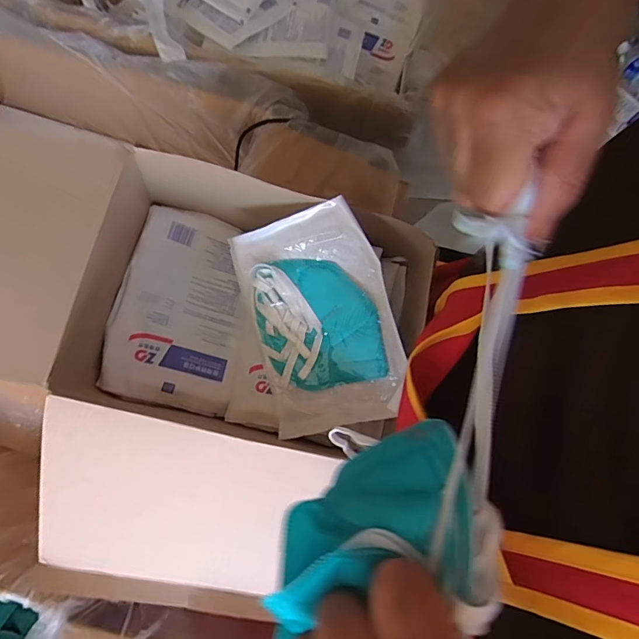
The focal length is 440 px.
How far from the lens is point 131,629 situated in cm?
42.6

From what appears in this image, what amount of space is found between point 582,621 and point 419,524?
7.5cm

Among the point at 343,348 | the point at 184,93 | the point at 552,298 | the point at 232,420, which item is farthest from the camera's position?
the point at 184,93

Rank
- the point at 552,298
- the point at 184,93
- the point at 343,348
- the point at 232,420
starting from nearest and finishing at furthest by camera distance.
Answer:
1. the point at 552,298
2. the point at 343,348
3. the point at 232,420
4. the point at 184,93

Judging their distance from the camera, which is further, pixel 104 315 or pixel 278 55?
pixel 278 55

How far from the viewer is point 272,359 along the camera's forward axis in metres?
0.40

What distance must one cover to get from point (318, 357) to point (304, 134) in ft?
1.07

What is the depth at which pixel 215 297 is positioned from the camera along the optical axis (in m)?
0.45

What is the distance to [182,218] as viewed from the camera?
440mm

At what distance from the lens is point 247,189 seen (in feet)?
1.21

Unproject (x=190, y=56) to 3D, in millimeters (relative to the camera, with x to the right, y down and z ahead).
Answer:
(-176, -357, 591)

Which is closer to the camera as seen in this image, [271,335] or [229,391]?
[271,335]

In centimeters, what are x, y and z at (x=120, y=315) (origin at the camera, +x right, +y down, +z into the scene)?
(-18.9, -0.4, 41.4)

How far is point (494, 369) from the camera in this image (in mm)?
210

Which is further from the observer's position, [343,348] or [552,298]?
[343,348]

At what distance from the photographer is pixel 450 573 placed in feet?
0.56

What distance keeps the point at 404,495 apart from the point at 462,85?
0.19 meters

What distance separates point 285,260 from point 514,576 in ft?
0.92

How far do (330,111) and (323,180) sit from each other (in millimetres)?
120

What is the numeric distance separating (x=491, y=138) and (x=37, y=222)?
0.925 ft

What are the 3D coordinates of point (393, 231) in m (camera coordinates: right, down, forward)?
(0.067, -0.079, 0.394)

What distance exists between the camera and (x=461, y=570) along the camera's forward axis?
0.556 feet

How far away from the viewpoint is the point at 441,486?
0.19 metres
